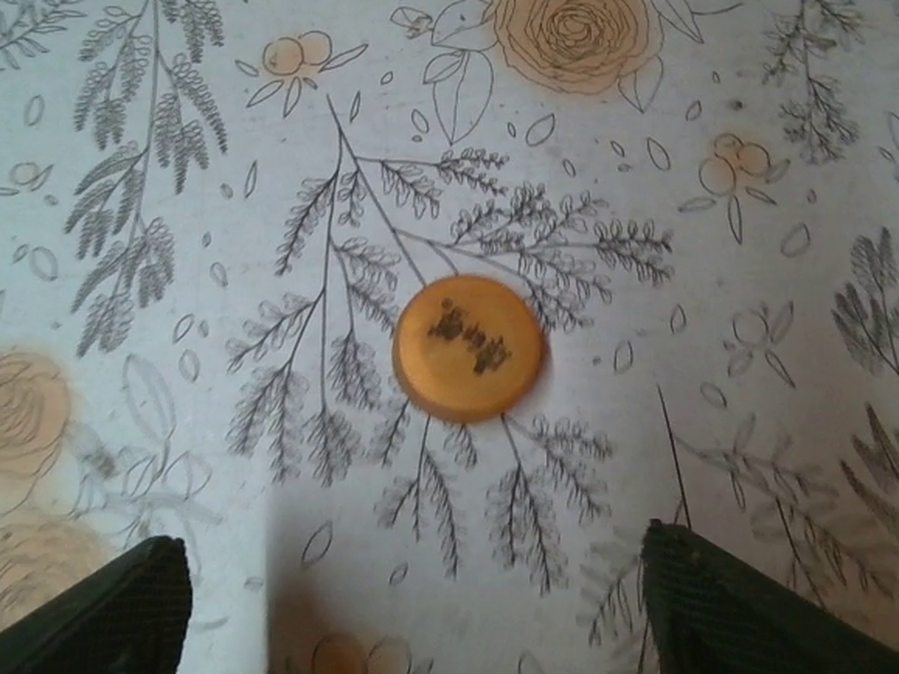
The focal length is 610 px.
[request] How wide is the orange cap where the fingers would close on it in cm?
[reply] 3.0 centimetres.
[request] The floral table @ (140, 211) is how far from the camera in cm?
[reply] 13.9 centimetres.
